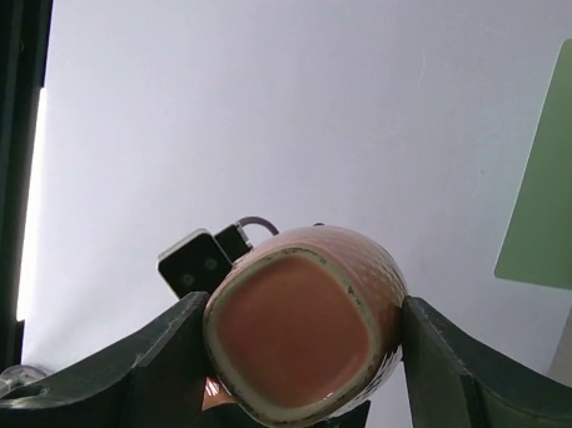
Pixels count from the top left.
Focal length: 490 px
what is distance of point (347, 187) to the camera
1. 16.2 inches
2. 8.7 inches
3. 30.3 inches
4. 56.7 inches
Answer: 3.
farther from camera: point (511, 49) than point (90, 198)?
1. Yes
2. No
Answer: 2.
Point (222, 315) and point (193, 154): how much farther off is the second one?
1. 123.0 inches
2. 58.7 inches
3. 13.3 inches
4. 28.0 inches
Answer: 4.
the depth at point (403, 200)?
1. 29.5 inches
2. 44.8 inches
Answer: 1.
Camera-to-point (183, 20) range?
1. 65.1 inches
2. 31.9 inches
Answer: 2.
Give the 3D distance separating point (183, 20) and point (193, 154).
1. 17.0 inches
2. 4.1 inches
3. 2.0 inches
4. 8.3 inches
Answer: 4.
